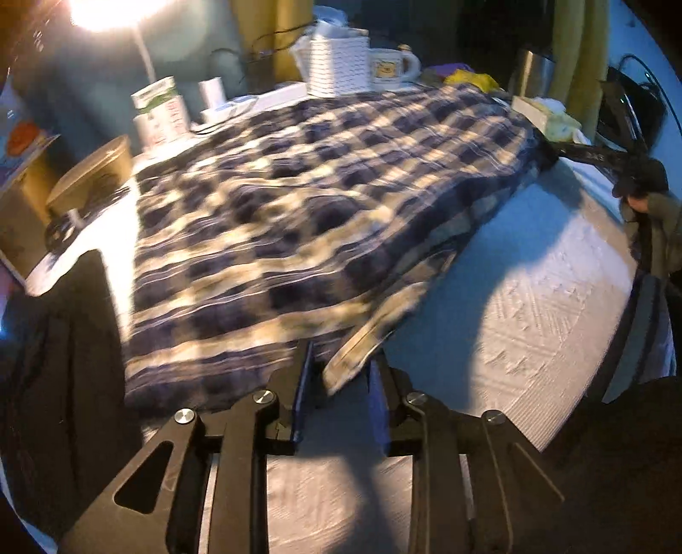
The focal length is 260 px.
**Question:** How far off is point (316, 301) from point (235, 254)? (in mm)
**Answer:** Close to 64 mm.

**Question:** How far off is point (466, 122) from point (530, 364)? (in mm)
**Answer:** Close to 234 mm.

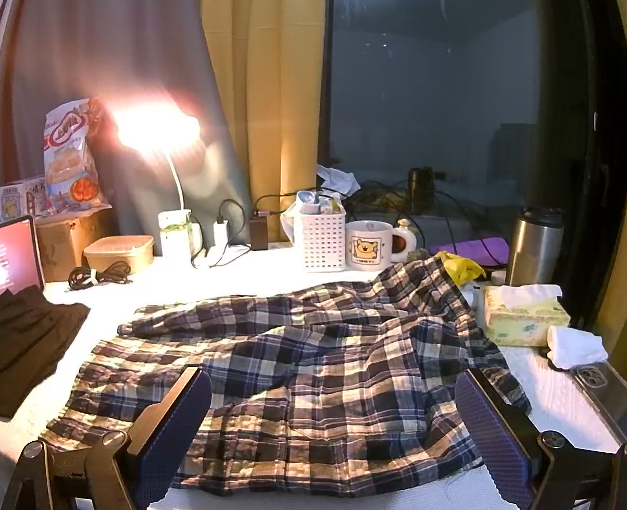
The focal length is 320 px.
**Question:** How far off is point (412, 81) from point (575, 339)? (in mm)
**Answer:** Close to 721 mm.

**Question:** How far off is point (433, 85) from point (379, 406)? (in mm)
**Answer:** Close to 816 mm.

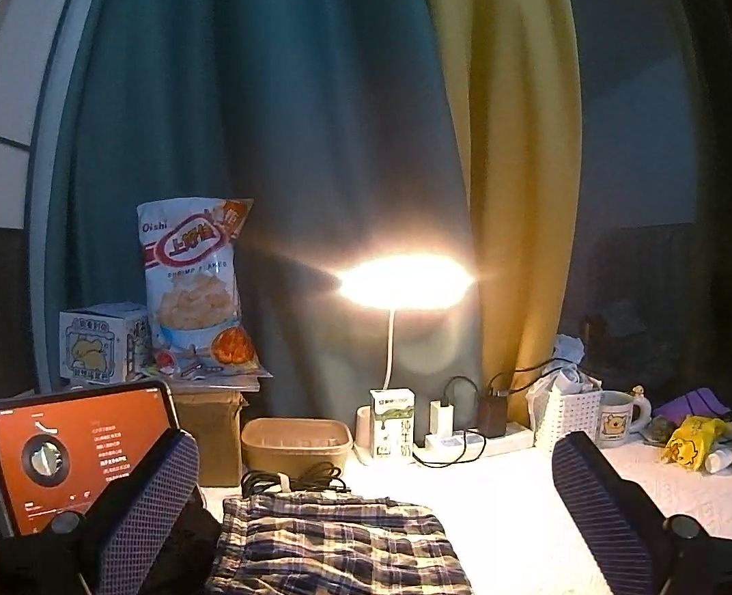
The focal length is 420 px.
**Question:** How far off is point (196, 91) from point (194, 401)? (in mm)
**Answer:** Close to 492 mm.

**Question:** How far off is point (87, 242) from point (255, 337)? (in mm)
**Answer:** Close to 336 mm.

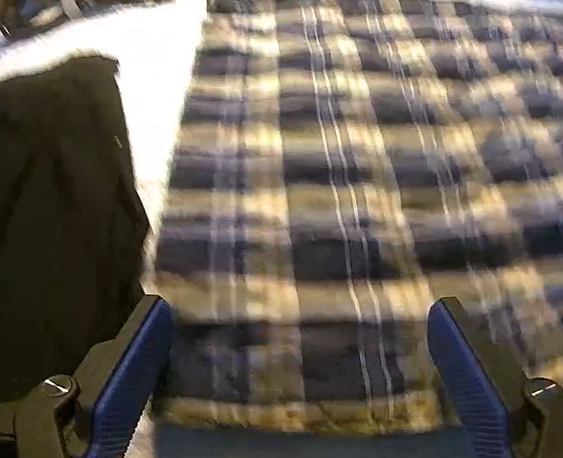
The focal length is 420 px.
**Question:** How far off is point (279, 373) from point (562, 39)? (in mm)
**Answer:** Close to 313 mm.

**Question:** How far off is point (220, 112) from point (520, 403)? (in mm)
**Answer:** Close to 176 mm.

